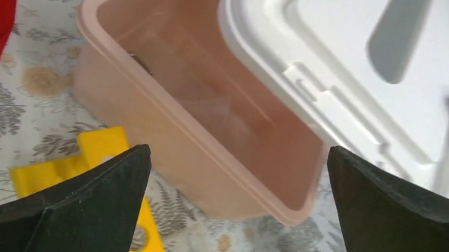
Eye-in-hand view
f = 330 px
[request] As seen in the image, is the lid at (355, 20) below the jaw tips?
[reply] No.
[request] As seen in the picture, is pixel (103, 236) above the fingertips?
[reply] No.
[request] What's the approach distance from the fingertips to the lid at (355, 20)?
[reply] 10.8 cm.
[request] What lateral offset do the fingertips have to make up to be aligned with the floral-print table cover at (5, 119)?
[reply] Left: 23.8 cm.
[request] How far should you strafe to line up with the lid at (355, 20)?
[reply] Right: 7.7 cm.
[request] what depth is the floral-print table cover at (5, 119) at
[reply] 32.2 cm.
